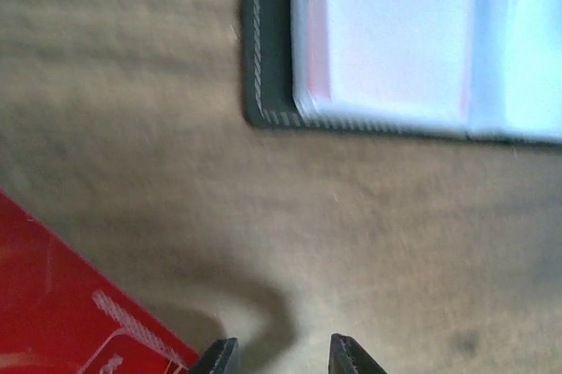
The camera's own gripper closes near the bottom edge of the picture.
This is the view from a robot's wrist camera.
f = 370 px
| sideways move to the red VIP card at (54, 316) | 2.0 inches to the left |
